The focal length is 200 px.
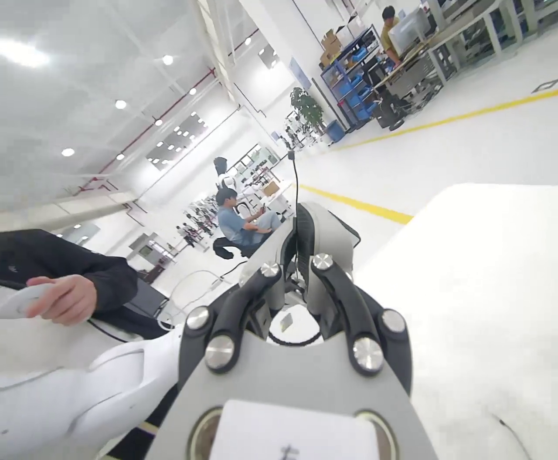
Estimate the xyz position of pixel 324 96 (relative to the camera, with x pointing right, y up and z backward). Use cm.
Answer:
(76.4, 309.7, -505.2)

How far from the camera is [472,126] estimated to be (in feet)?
6.51

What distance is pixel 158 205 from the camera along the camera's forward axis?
6.08m

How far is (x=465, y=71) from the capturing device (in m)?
3.12

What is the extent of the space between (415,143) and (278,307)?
3079 mm

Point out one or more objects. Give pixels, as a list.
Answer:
- zip tie (296, 196)

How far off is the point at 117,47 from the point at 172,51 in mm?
1331

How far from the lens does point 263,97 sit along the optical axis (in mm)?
6643

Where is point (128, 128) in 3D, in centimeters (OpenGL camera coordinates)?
(-472.0, 244.8, -548.6)

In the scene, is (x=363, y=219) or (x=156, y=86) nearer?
(x=363, y=219)

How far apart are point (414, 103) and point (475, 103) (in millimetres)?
1323

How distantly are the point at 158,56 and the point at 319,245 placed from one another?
6.90 meters

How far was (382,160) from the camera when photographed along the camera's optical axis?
9.357 ft

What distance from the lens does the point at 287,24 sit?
445.5 centimetres

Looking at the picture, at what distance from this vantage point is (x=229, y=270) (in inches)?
138.01

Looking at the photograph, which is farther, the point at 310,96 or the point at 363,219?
the point at 310,96

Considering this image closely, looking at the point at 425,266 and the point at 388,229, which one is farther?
the point at 388,229

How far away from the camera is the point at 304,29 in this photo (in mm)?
4533
